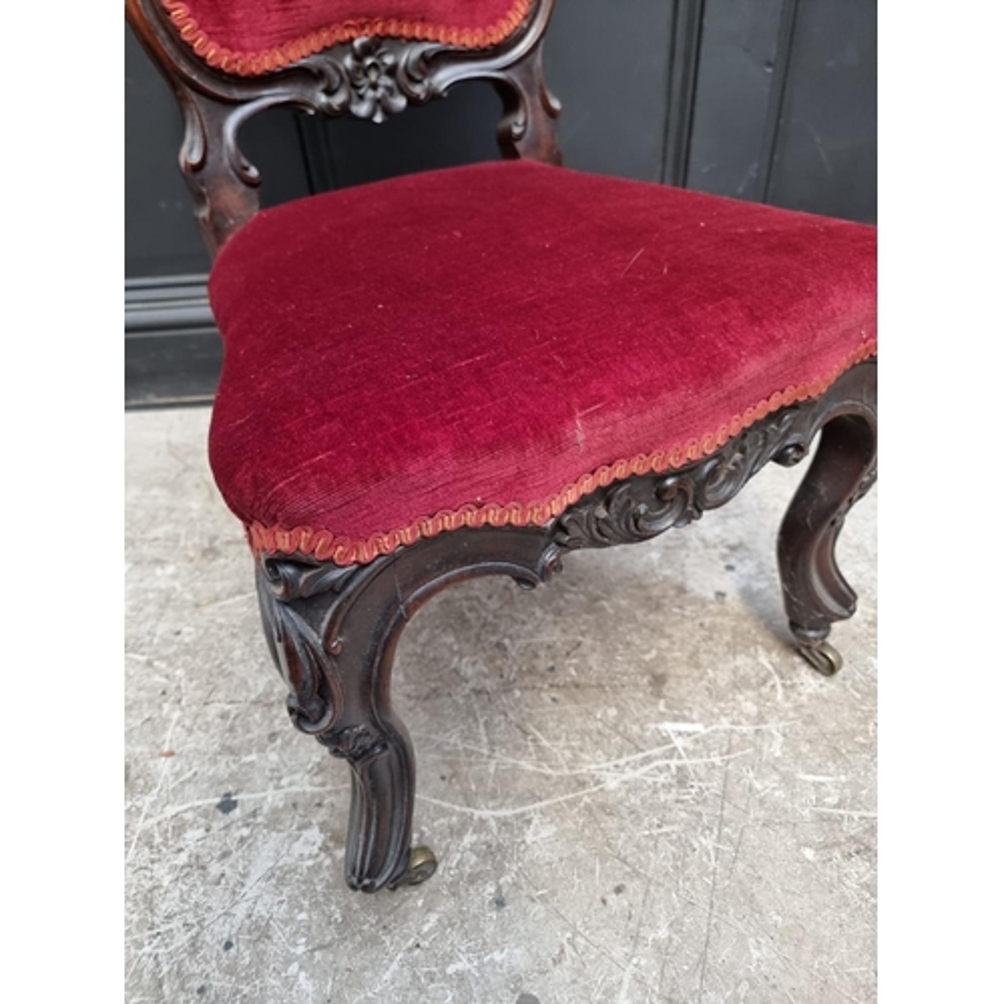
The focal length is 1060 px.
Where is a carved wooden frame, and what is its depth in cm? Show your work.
Location: (631, 511)
Endpoints: (294, 709), (872, 438)
Size in the image = √((872 − 294)² + (709 − 438)²) = 638 px
Real size ≈ 48.0 cm
Depth = focal length × real size / size in the image = 1060 × 48.0 / 638 = 79.7 cm
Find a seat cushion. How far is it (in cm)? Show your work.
Location: (511, 344)
Endpoints: (215, 404), (872, 278)
Size in the image = √((872 − 215)² + (404 − 278)²) = 669 px
Real size ≈ 47.7 cm
Depth = focal length × real size / size in the image = 1060 × 47.7 / 669 = 75.6 cm
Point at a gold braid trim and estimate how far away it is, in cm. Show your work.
Location: (535, 509)
Endpoints: (258, 551), (872, 352)
Size in the image = √((872 − 258)² + (551 − 352)²) = 645 px
Real size ≈ 42.1 cm
Depth = focal length × real size / size in the image = 1060 × 42.1 / 645 = 69.2 cm
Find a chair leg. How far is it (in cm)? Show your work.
Location: (358, 673)
Endpoints: (350, 886), (394, 553)
Size in the image = √((394 − 350)² + (886 − 553)²) = 336 px
Real size ≈ 23.6 cm
Depth = focal length × real size / size in the image = 1060 × 23.6 / 336 = 74.5 cm
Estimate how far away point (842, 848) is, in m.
0.98
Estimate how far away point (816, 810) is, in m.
1.01
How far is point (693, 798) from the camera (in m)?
1.03
